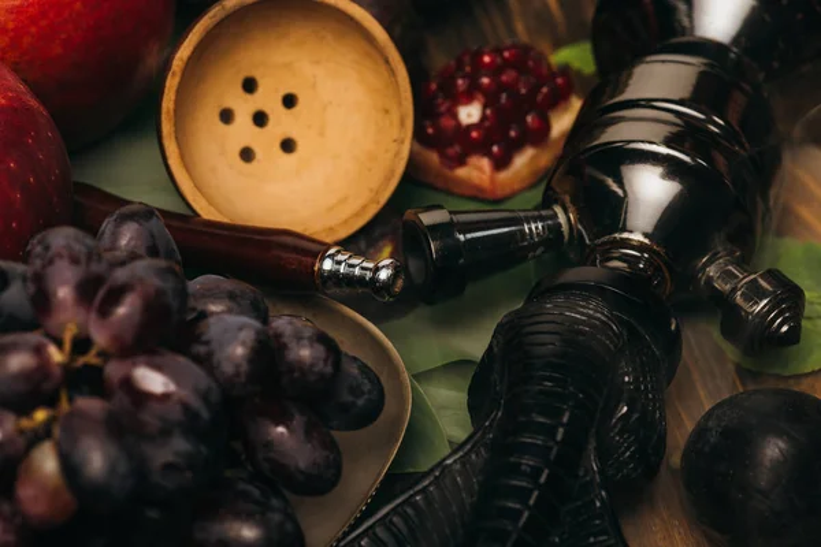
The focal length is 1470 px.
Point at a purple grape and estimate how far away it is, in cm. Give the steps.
Position in the image: (168, 421)
Edges: (145, 356), (194, 492)
Apparent size = √((194 - 145)² + (492 - 356)²) = 145 px
Physical size ≈ 3.1 cm
Distance = focal length × physical size / apparent size = 1470 × 3.1 / 145 = 31.4 cm
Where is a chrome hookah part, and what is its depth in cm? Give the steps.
Position in the image: (753, 304)
Edges: (705, 264), (798, 341)
Apparent size = √((798 - 705)² + (341 - 264)²) = 121 px
Physical size ≈ 3.3 cm
Distance = focal length × physical size / apparent size = 1470 × 3.3 / 121 = 40.1 cm
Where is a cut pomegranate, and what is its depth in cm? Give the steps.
Position in the image: (491, 122)
Edges: (415, 177), (565, 69)
Apparent size = √((565 - 415)² + (177 - 69)²) = 185 px
Physical size ≈ 5.9 cm
Distance = focal length × physical size / apparent size = 1470 × 5.9 / 185 = 46.9 cm
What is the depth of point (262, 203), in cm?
44.4
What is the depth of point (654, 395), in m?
0.38
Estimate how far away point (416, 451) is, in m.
0.39
